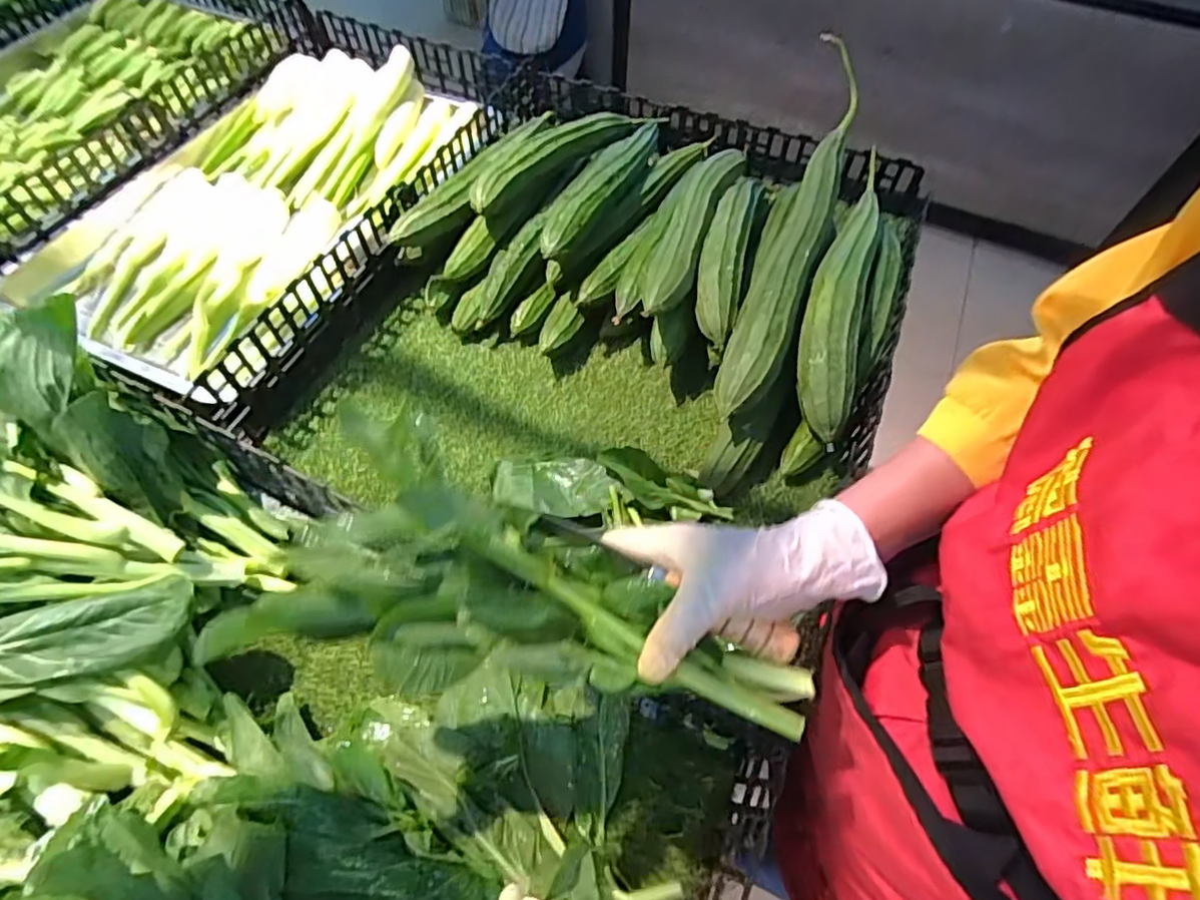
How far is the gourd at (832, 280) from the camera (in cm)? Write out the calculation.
Edge pixels: (873, 151), (827, 444)
Physical size ≈ 32.3 cm
Size in pixels = √((873 - 827)² + (444 - 151)²) = 297 px
Focal length ≈ 600 px
Distance from the camera = focal length · physical size / size in pixels = 600 · 32.3 / 297 = 65.3 cm
